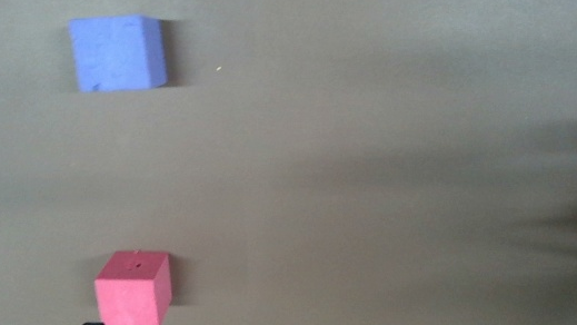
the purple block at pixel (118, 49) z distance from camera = 35.4 centimeters
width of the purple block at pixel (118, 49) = 7.5 centimeters
